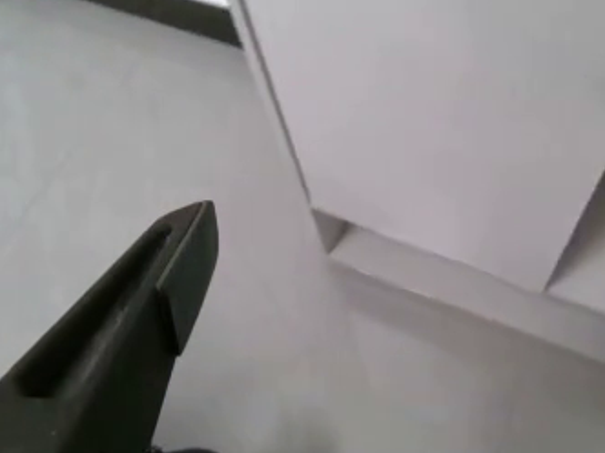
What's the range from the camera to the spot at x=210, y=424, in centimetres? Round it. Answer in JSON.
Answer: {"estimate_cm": 69}
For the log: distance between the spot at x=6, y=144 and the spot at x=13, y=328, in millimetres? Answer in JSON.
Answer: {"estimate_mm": 303}
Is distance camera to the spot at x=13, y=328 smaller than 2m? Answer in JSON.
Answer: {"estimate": true}
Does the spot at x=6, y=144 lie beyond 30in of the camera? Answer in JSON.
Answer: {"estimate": true}
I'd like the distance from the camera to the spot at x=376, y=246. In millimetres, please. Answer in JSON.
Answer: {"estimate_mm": 735}
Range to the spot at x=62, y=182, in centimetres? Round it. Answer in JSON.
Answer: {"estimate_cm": 91}
